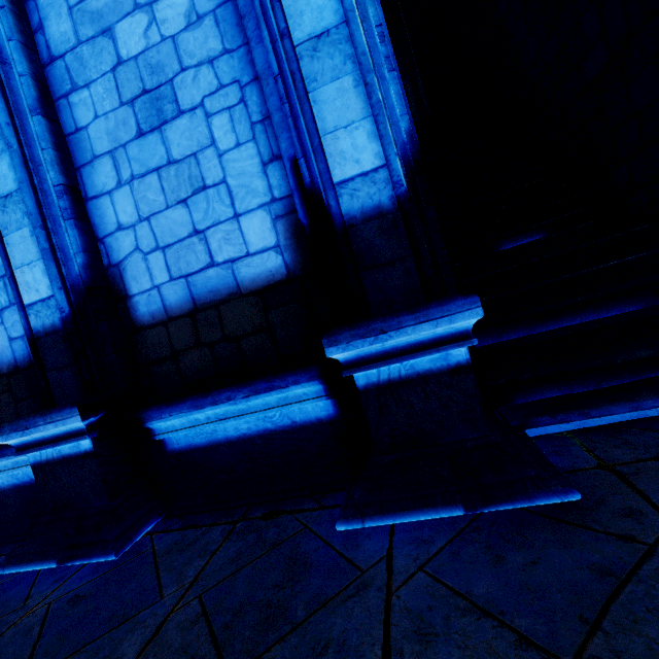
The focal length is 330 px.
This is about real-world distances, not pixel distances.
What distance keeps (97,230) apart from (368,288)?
2812 millimetres

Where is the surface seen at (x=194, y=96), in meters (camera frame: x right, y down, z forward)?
(-1.20, -2.06, 2.91)

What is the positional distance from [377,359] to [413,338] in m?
0.27

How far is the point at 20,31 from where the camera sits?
3.09m

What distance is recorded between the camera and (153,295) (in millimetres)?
3184

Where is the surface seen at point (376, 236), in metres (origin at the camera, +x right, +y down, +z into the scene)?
(0.33, -0.66, 2.32)

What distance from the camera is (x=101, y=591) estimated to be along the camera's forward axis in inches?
84.4

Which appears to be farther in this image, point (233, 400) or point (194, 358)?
point (194, 358)

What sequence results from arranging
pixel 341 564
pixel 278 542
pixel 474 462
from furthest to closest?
pixel 278 542, pixel 474 462, pixel 341 564

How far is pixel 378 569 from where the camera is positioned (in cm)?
167

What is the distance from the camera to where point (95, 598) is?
6.86ft

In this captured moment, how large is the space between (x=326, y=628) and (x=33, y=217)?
149 inches

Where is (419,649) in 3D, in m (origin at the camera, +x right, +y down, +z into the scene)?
(0.34, 1.20, 1.24)

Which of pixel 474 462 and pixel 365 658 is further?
pixel 474 462

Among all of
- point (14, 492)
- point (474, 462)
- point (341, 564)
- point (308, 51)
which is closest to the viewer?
point (341, 564)

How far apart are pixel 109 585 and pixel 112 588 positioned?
6 cm

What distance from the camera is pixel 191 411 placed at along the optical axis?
2.82 m

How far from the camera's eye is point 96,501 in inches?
111

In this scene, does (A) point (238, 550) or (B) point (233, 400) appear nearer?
(A) point (238, 550)

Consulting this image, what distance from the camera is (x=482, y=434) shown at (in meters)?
2.07

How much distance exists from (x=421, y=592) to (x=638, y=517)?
3.52 feet

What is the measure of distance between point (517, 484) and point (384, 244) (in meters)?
1.67

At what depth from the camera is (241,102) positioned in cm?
282
